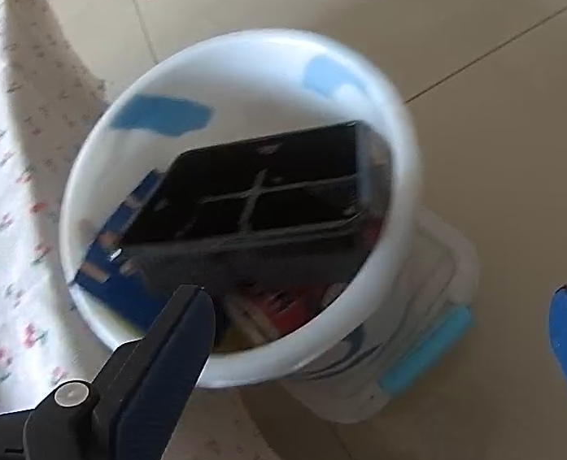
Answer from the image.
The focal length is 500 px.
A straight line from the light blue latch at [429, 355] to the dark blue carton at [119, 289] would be 22.9 cm long.
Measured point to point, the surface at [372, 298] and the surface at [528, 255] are 34.2 cm apart.
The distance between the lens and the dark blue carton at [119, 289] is 23.4 cm.
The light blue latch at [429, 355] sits 35.3 cm from the camera.
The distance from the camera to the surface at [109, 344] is 22.1 cm.
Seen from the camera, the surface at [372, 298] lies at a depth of 19.7 cm.
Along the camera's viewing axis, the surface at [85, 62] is 80.6 cm out.
